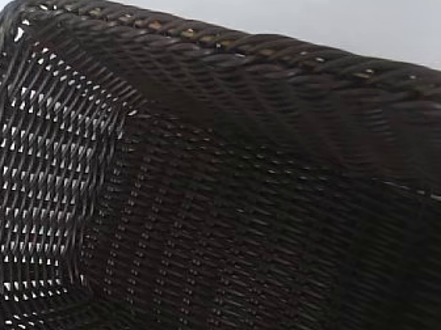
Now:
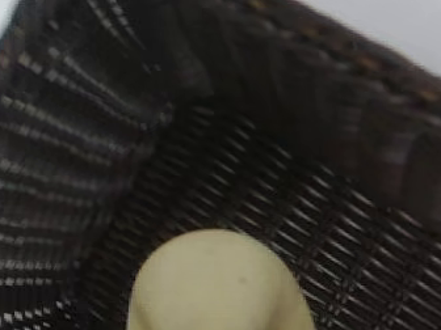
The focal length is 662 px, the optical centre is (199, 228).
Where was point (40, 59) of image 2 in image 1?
[0, 91]
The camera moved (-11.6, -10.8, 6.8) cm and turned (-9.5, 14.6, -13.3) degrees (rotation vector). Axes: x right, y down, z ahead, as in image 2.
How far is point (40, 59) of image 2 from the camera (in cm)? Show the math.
In image 1: (0, 91)
Lens distortion: small
Corrected for the turn = (0, 91) rotated by (9.5, -14.6, 13.3) degrees = (-162, -125)
Disparity in x = -162 - 40 = -202 px
Pixels from centre = -162 - 199 = -361 px
Depth = (focal length × move right - pixels from centre × move ahead) / disparity = (662 × (-11.6) - (-361) × 6.8) / (-202) = (-7679.2 - (-2454.8)) / (-202) = -5224.4 / (-202) = 25.9 cm
